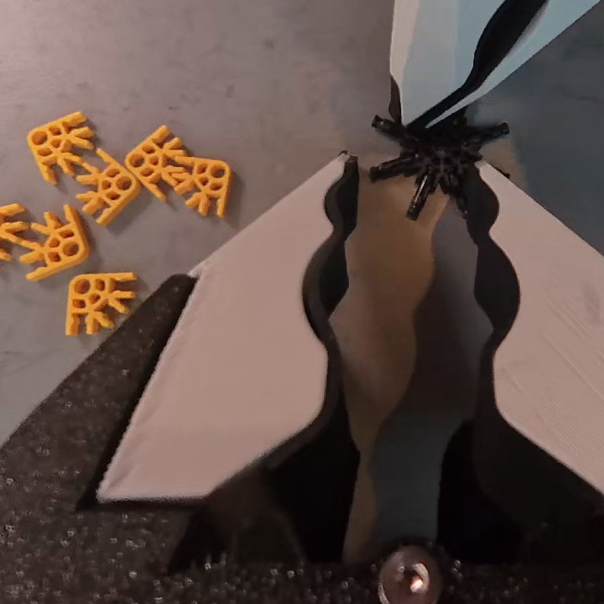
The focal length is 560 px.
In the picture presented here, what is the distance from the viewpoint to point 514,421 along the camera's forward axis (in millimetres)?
70

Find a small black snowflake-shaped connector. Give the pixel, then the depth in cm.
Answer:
(436,157), 14.7 cm

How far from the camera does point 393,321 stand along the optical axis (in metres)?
0.147

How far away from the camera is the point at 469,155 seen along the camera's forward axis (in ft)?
0.482

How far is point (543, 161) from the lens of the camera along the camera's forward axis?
146 mm

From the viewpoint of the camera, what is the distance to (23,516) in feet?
0.238

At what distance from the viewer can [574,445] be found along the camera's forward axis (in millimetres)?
66

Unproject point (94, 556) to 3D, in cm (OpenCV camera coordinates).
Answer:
(-1.9, 2.5, 6.8)

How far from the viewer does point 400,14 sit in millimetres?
113

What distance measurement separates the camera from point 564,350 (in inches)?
3.02
